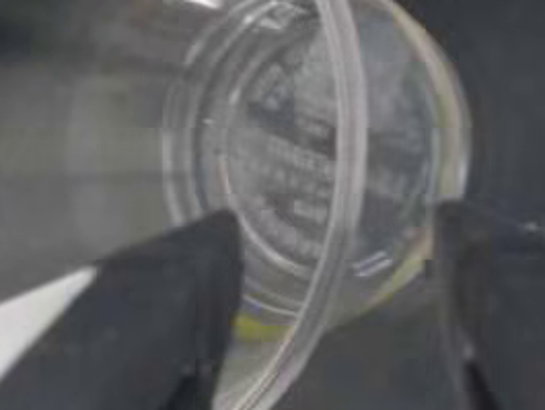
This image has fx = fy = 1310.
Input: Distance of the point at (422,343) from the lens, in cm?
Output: Estimated at 21.9 cm.
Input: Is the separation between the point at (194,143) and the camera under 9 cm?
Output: no
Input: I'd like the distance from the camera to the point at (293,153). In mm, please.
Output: 218 mm, roughly.
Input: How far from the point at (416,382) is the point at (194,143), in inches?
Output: Approximately 2.2 in.
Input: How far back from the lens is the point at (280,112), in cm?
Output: The depth is 21.9 cm.
